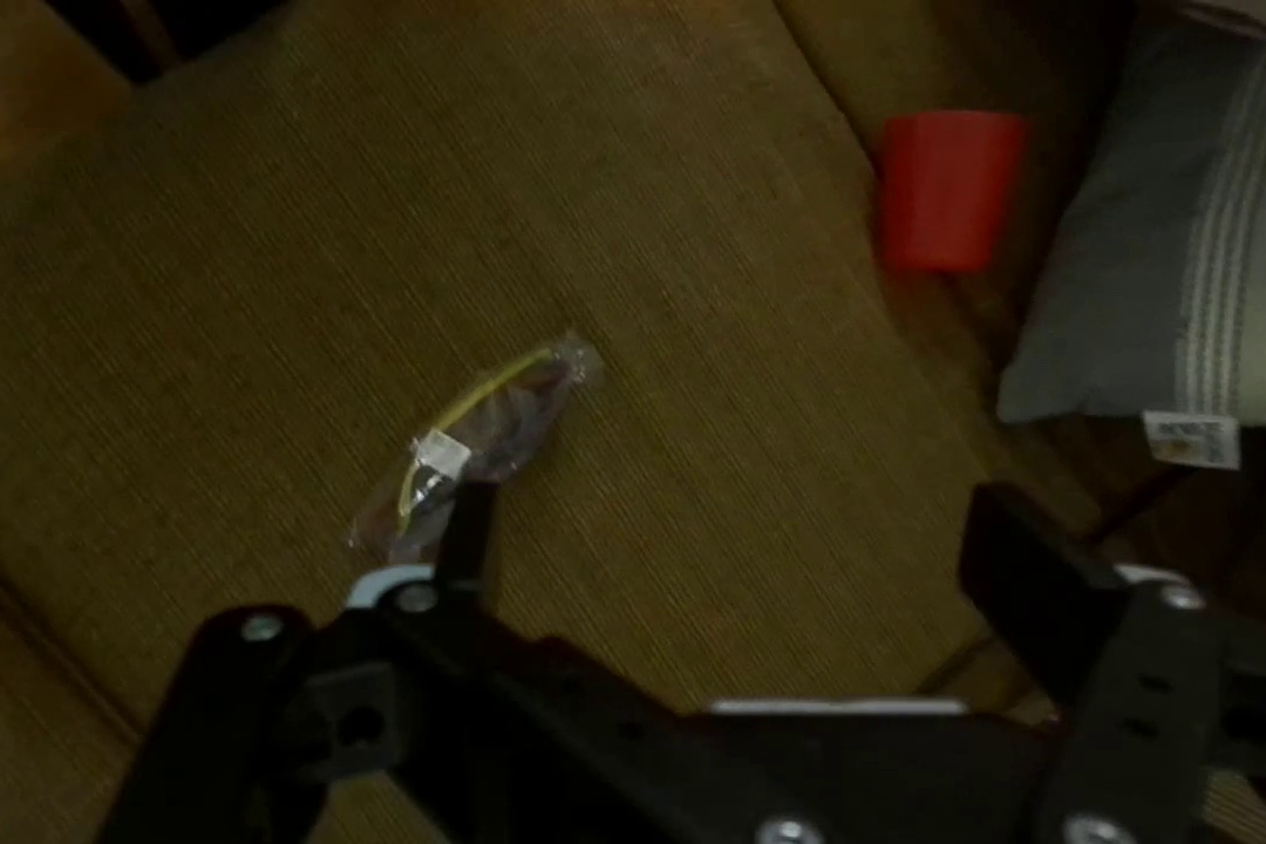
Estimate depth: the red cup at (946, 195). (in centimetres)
That's 48 centimetres.
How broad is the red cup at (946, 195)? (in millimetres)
I'd say 75 millimetres.
